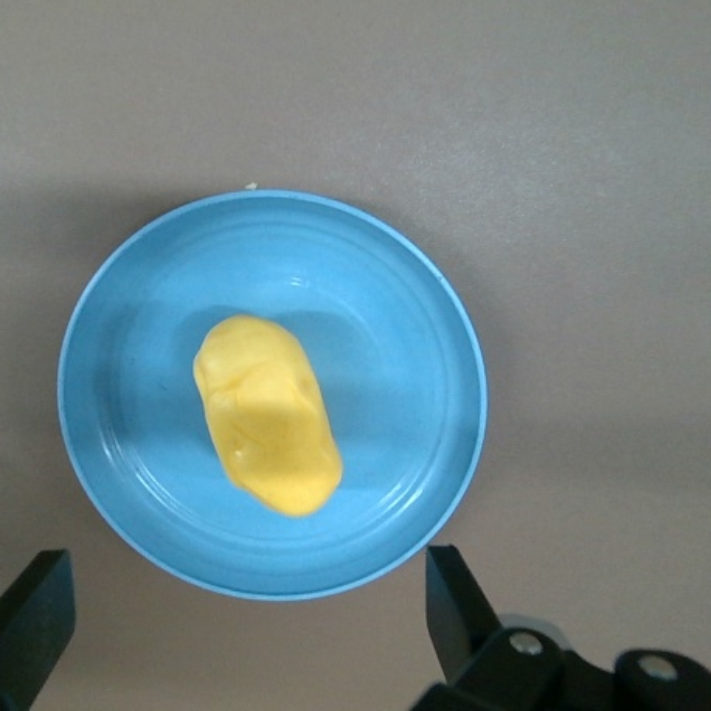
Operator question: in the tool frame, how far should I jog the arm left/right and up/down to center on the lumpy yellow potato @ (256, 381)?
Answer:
Left 0.1 centimeters and up 3.4 centimeters.
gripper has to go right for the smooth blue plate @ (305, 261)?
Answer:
Yes.
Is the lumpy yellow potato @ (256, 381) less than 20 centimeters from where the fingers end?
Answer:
Yes.
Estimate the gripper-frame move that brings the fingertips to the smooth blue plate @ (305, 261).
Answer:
Right 1.9 centimeters, up 8.2 centimeters and forward 12.3 centimeters.
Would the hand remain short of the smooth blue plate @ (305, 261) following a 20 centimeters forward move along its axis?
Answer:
No.
